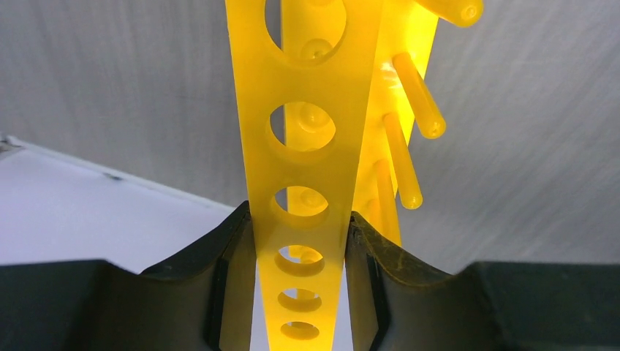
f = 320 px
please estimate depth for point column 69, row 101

28.8 centimetres.

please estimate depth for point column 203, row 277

6.6 centimetres.

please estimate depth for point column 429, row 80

20.3 centimetres.

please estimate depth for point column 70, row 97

28.4 centimetres.

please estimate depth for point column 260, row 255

13.5 centimetres.

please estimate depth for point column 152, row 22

22.2 centimetres.

